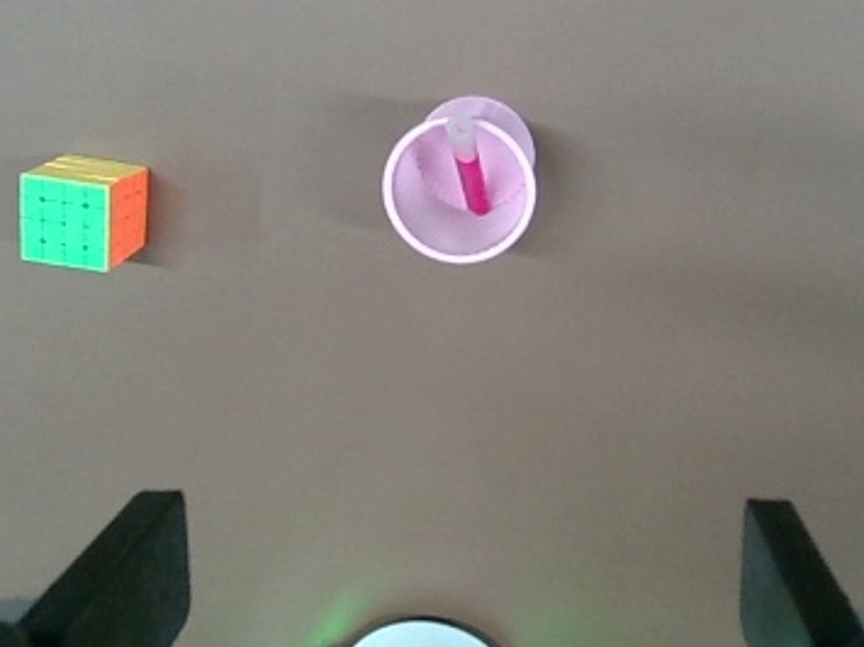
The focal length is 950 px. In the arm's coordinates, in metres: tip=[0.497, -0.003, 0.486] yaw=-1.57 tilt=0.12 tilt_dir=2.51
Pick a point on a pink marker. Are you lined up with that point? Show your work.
Pink marker: at (461, 130)
Where the gripper would land: (562, 156)
Offset right in the picture ≈ -0.060 m
Offset up in the picture ≈ 0.026 m
Picture right, in the arm's axes = (cos(yaw), sin(yaw)) = (cos(-1.57), sin(-1.57)) = (0.001, -1.000)
Picture up, in the arm's axes = (-sin(yaw), cos(yaw)) = (1.000, 0.001)
Move = offset right × picture right + offset up × picture up = -0.060 × (0.001, -1.000) + 0.026 × (1.000, 0.001) = (0.026, 0.060) m
Goal = tip + move = (0.497, -0.003) + (0.026, 0.060) = (0.523, 0.057) m
Distance to move = √(0.026² + 0.060²) = 0.065 m
Lined up (within 0.02 m)? 0.065 ≥ 0.02, so no
